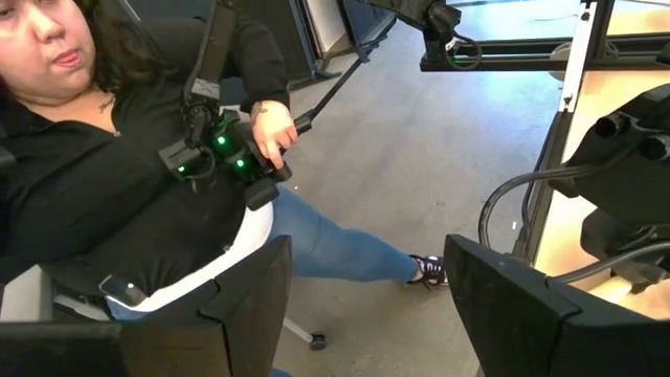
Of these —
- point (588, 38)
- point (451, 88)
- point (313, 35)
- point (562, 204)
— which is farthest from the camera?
point (313, 35)

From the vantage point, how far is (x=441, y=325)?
1224 mm

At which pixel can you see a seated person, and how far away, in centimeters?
(115, 157), 43.4 centimeters

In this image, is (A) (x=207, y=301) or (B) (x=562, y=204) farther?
(B) (x=562, y=204)

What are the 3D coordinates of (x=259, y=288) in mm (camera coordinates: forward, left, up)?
(73, 18, -21)

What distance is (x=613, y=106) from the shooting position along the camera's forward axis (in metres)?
0.48

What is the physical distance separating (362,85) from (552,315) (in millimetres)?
2655

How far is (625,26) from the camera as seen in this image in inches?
22.97

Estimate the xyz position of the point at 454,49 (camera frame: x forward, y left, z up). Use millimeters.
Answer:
(670, -222, 277)

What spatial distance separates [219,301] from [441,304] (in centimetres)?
133.8

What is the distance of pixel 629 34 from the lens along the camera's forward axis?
0.56 metres

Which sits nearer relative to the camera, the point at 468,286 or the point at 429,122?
the point at 468,286

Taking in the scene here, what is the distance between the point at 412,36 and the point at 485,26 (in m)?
0.66

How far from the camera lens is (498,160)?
5.397ft

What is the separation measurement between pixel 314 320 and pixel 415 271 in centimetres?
50.4

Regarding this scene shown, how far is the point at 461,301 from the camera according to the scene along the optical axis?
0.310ft

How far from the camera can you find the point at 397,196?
66.64 inches

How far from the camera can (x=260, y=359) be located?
0.249ft
